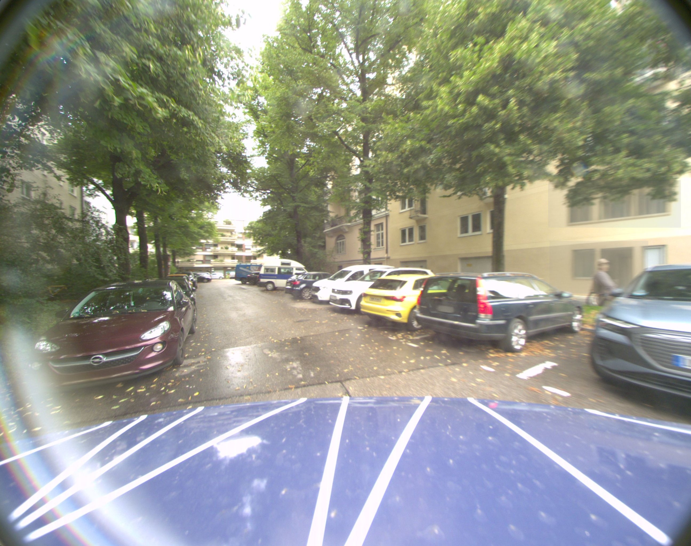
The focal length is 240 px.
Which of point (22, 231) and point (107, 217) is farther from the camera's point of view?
point (107, 217)

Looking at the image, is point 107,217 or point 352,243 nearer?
point 352,243

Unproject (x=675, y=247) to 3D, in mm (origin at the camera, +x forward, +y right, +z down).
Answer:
(8747, 11865, -1013)

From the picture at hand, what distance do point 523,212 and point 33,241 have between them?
757 inches

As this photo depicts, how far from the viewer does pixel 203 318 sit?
30.0 ft

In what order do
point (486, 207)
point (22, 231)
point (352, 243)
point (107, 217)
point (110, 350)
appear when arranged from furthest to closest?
point (107, 217) > point (352, 243) > point (486, 207) > point (22, 231) > point (110, 350)

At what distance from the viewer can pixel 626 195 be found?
694 cm

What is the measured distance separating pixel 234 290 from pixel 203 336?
14.5 metres

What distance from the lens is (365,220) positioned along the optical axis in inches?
581

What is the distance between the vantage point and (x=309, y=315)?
9009mm

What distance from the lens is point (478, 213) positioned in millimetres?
14910

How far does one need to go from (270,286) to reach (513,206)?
16.1m

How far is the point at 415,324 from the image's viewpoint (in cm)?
518

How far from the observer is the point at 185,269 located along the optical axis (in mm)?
53271

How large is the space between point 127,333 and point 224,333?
313 cm

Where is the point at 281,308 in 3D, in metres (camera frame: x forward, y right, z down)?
(10.48, -2.82, 1.43)

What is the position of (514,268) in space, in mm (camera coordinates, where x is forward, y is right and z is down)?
(13263, 9165, -387)

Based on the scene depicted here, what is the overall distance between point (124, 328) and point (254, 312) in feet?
20.4

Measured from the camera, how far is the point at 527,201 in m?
12.7

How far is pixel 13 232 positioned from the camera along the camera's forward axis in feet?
22.1

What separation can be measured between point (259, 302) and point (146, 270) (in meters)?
12.4

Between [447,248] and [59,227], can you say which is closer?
[59,227]

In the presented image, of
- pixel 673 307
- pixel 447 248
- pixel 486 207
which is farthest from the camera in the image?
pixel 447 248
